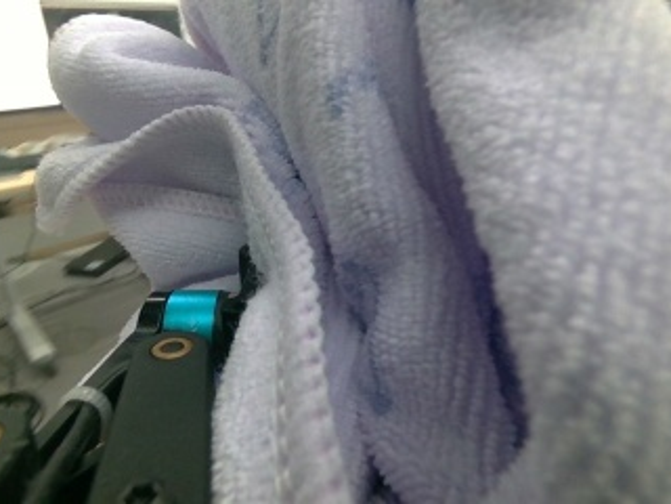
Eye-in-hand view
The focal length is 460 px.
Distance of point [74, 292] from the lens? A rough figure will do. 1.94 metres
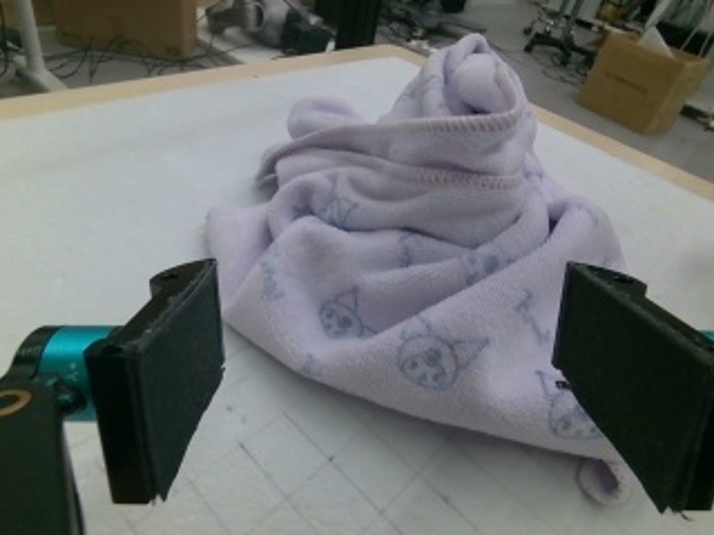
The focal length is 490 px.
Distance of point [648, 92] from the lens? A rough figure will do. 2.42 metres
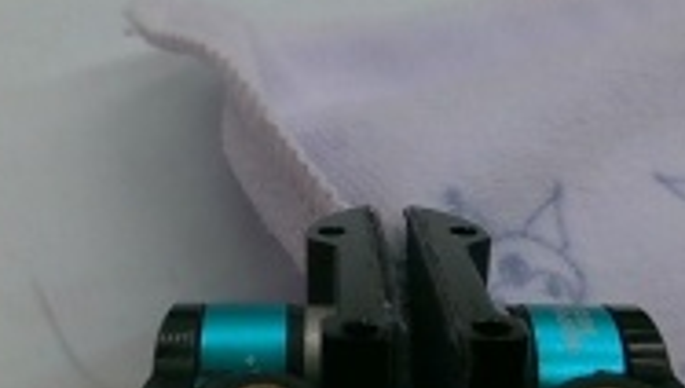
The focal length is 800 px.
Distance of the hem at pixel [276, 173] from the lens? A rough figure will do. 0.14 metres
